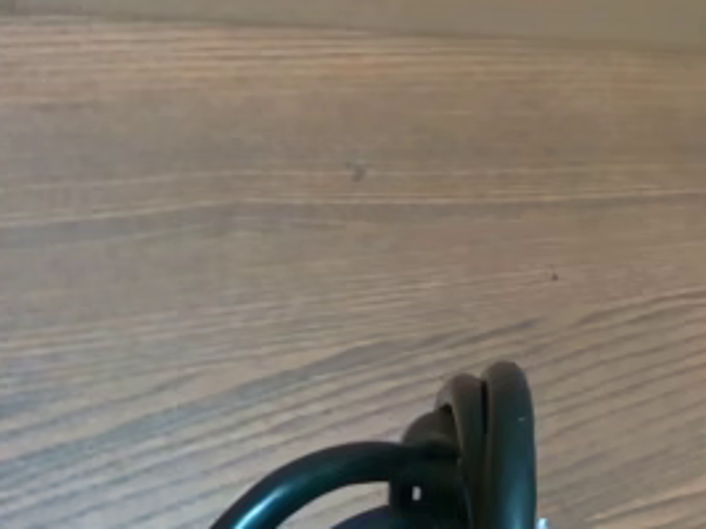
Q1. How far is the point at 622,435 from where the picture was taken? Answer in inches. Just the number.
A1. 17.8

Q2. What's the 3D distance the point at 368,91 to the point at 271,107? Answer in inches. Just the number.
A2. 2.8

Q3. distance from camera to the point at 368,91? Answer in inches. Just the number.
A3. 22.8

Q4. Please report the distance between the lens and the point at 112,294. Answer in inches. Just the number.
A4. 17.0

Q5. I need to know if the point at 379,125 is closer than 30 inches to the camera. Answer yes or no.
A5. yes

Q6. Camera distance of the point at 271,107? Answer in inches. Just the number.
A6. 21.4

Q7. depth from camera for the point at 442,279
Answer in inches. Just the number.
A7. 19.4

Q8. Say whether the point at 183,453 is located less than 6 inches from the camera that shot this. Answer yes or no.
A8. no

